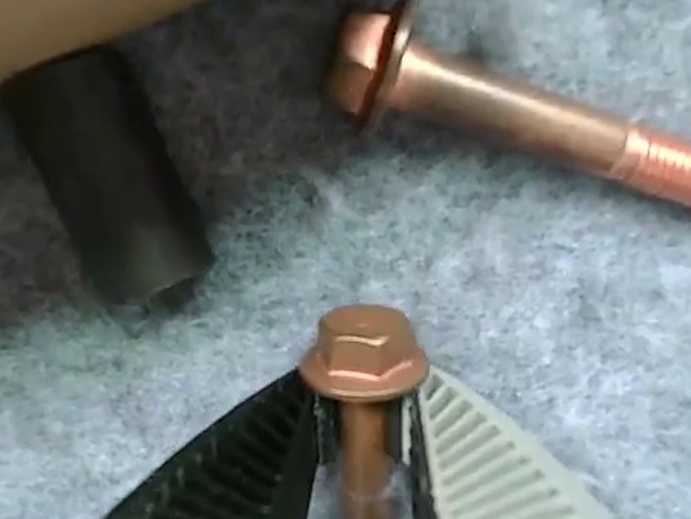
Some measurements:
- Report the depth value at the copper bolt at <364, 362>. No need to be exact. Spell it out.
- Four inches
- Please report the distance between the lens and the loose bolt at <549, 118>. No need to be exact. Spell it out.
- Four inches
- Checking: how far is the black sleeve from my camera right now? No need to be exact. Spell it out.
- Three inches
